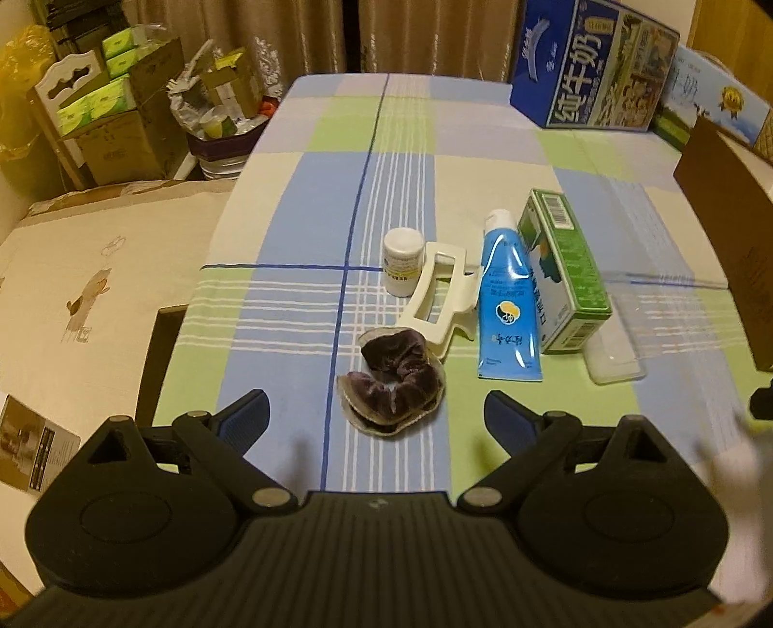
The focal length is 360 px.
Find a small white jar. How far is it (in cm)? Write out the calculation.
Position in the image: (404, 243)
Opposite edges: (403, 227), (403, 296)
Size in pixels = 296 - 227 = 69 px
Actual size ≈ 5.0 cm
Depth = focal length · actual size / size in pixels = 360 · 5.0 / 69 = 26.1 cm
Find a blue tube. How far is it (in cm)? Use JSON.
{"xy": [508, 354], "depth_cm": 23.3}
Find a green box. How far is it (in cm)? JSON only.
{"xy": [573, 304], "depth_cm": 19.5}
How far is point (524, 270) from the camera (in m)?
0.256
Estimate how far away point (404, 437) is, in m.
0.204
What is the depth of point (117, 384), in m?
0.500
